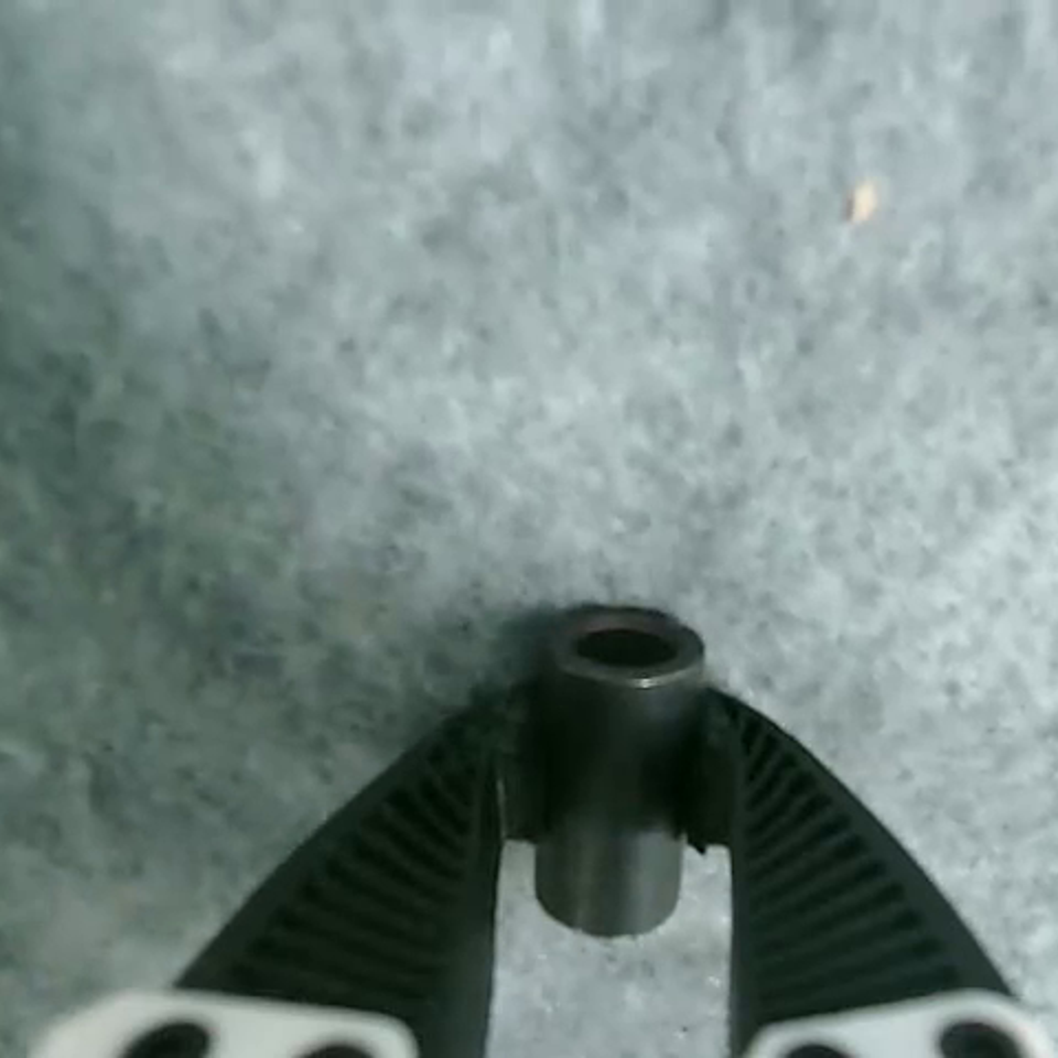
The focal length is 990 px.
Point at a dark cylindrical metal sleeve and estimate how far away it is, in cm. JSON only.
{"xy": [622, 684], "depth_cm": 10.2}
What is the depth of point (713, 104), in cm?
9.3
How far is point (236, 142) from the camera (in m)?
0.097
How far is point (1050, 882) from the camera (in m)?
0.124
